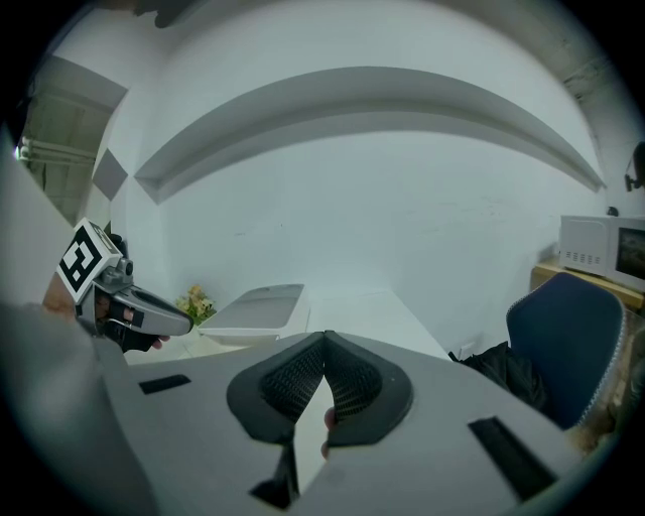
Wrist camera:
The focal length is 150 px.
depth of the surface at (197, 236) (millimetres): 554
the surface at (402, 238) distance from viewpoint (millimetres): 468
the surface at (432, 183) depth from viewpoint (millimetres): 425
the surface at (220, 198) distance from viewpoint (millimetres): 515
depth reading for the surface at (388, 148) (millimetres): 425
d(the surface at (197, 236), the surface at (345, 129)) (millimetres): 730
